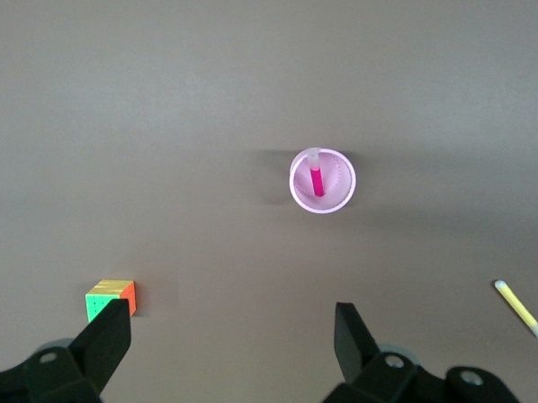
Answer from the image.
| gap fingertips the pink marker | 33.2 centimeters. |
